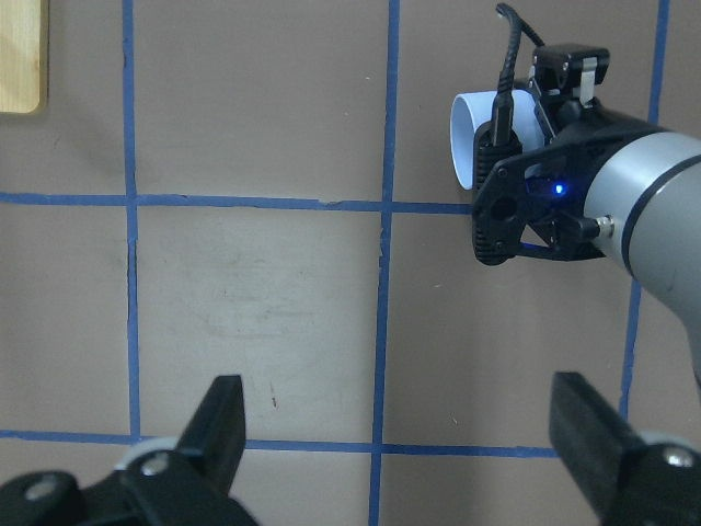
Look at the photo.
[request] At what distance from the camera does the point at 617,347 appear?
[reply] 48.3 centimetres.
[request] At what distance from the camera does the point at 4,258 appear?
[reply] 47.9 centimetres.
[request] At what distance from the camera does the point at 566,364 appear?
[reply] 48.3 centimetres.
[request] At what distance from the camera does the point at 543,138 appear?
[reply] 31.3 centimetres.
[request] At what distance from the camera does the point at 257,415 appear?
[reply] 48.8 centimetres.
